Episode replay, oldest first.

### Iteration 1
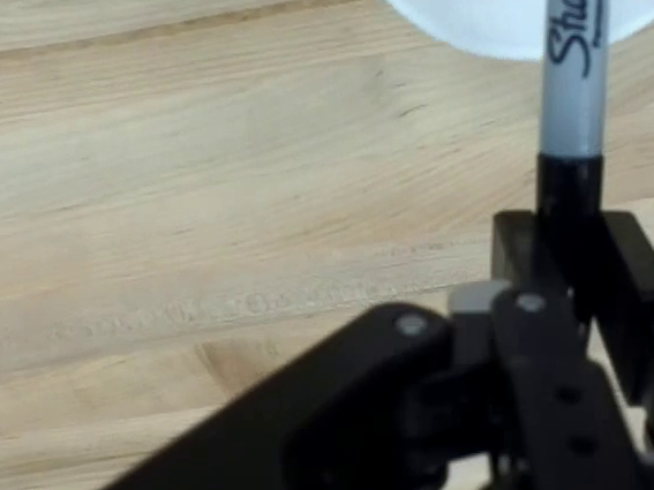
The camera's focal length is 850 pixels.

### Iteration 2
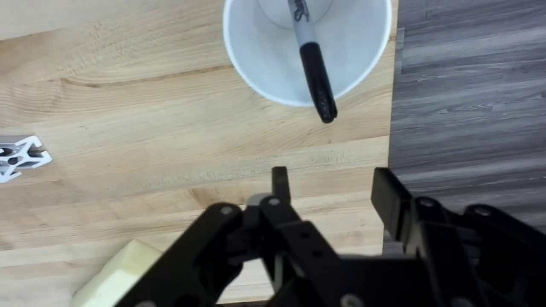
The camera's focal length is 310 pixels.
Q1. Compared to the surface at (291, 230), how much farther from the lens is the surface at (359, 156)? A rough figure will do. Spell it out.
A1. Twenty-seven centimetres

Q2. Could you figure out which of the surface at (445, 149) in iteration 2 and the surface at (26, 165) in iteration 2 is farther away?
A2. The surface at (445, 149) in iteration 2

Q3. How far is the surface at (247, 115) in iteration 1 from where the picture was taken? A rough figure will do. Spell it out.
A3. Thirty-three centimetres

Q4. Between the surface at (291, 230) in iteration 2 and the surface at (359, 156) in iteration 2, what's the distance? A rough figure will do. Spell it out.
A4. Twenty-eight centimetres

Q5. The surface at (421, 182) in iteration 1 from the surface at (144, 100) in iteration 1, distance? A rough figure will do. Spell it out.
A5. Eleven centimetres

